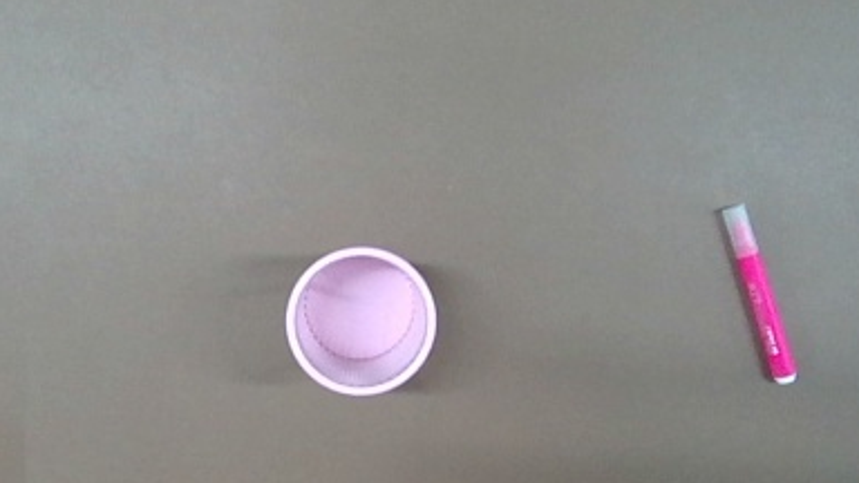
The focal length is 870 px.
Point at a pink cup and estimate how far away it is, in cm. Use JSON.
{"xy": [361, 305], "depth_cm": 60.8}
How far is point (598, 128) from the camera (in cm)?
59.4
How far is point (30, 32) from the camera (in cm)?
59.3
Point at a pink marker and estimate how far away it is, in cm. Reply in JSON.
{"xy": [775, 347], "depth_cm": 60.8}
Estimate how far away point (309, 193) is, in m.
0.606
